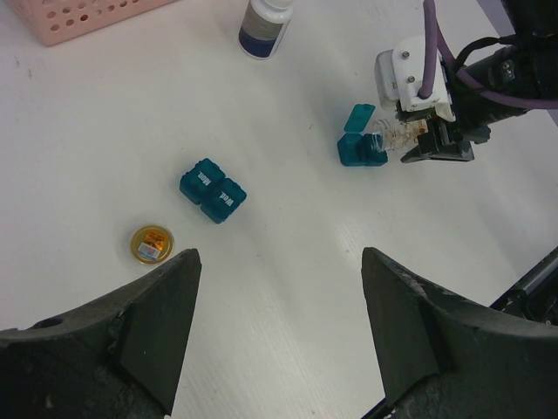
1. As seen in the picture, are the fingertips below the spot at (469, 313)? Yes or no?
No.
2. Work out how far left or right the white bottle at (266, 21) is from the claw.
From here, 0.015 m to the left.
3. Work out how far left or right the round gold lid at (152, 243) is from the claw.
From here, 0.115 m to the left.
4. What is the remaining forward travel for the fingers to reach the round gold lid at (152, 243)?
About 0.089 m along the axis.
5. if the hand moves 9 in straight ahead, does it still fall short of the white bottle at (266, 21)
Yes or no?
yes
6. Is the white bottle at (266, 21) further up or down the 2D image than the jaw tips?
The white bottle at (266, 21) is further up in the 2D image.
